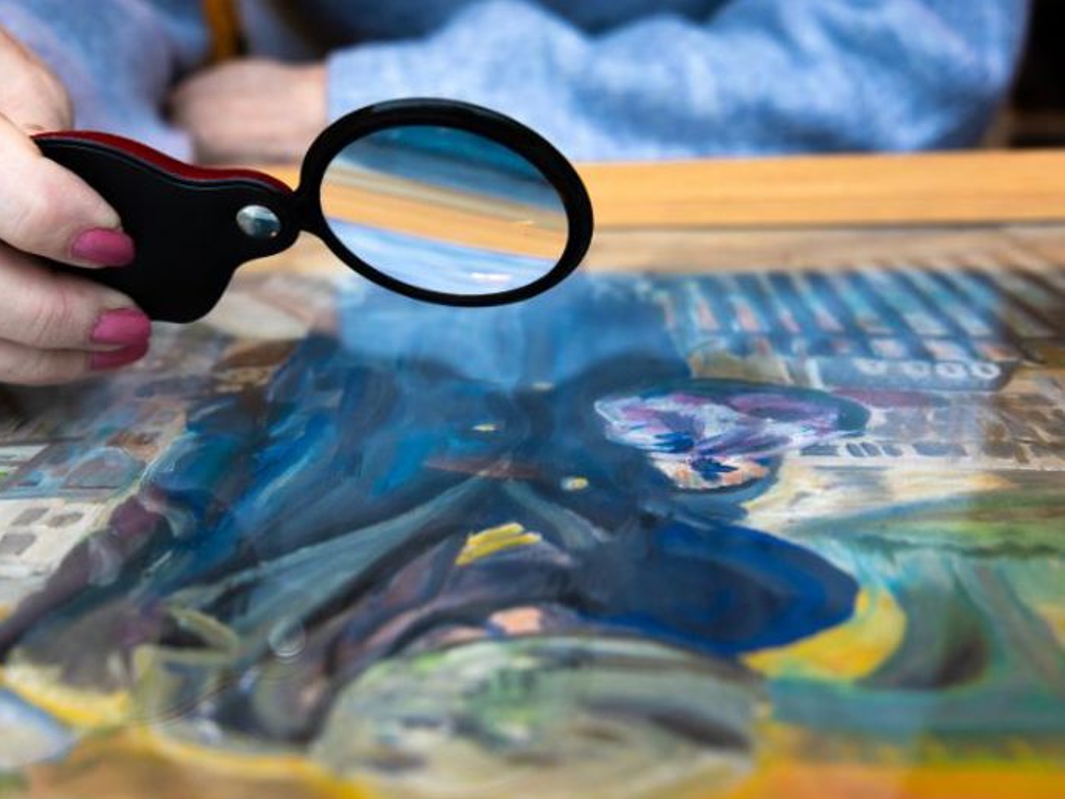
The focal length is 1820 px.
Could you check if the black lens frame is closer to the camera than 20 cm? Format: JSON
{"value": false}

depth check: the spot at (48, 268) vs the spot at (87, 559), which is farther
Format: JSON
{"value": "spot at (48, 268)"}

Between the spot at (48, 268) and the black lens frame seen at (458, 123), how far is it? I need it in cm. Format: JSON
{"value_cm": 9.2}

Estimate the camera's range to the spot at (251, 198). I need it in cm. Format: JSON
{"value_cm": 37.4}

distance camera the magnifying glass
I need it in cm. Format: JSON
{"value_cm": 38.2}

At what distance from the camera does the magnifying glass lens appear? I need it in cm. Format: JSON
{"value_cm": 38.9}

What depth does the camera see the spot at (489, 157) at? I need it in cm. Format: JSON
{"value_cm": 36.7}

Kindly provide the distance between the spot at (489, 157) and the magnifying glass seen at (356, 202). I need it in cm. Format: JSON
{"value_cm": 3.2}

